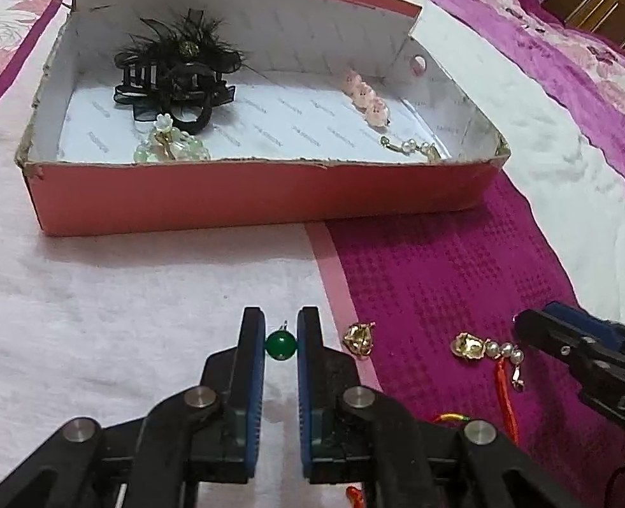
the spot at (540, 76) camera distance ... 55.3 centimetres.
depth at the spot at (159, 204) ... 15.9 centimetres.
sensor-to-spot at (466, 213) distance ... 25.1 centimetres.
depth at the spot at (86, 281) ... 14.9 centimetres.
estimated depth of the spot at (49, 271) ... 14.5 centimetres.
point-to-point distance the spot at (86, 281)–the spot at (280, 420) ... 10.0 centimetres.
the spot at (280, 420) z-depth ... 14.2 centimetres.
